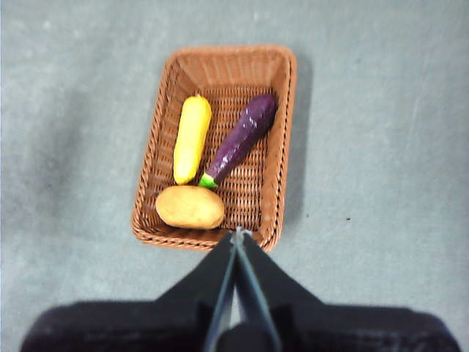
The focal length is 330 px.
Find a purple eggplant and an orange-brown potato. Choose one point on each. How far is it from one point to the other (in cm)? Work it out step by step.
Purple eggplant: at (242, 138), depth ~ 44.8 cm
Orange-brown potato: at (189, 206), depth ~ 40.7 cm
Offset across the image ~ 11.1 cm
Depth offset = 44.8 - 40.7 = 4.1 cm
Straight-line distance = sqrt(offset across the image**2 + depth offset**2) = sqrt(11.1**2 + 4.1**2) = 11.8 cm
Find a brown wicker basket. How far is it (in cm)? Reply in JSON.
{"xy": [271, 176], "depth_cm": 42.7}
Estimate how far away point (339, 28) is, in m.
0.529
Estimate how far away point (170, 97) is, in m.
0.485
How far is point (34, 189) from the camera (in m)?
0.540
